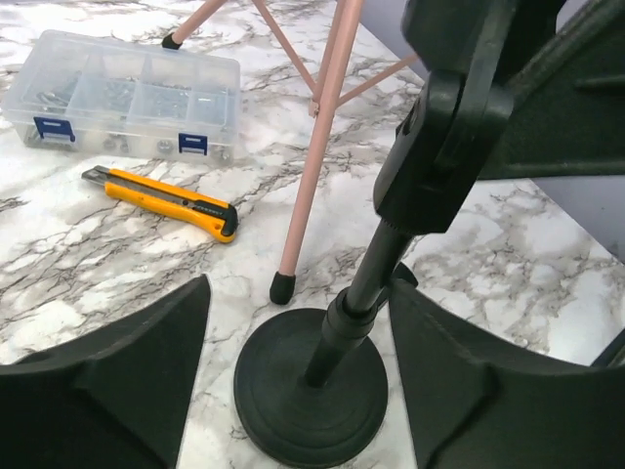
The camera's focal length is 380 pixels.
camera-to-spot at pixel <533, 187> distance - 516 millimeters
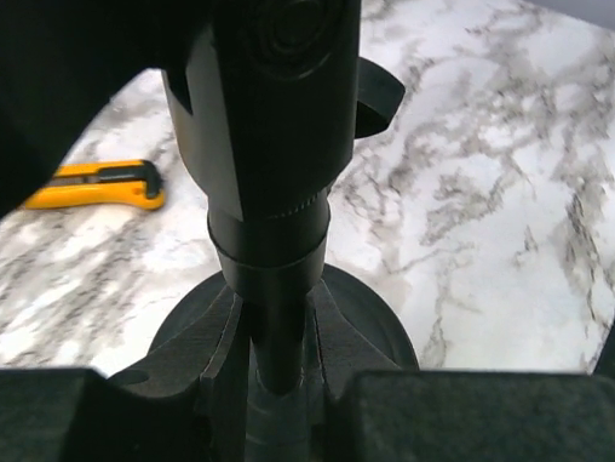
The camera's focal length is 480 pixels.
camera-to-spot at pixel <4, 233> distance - 302 millimeters
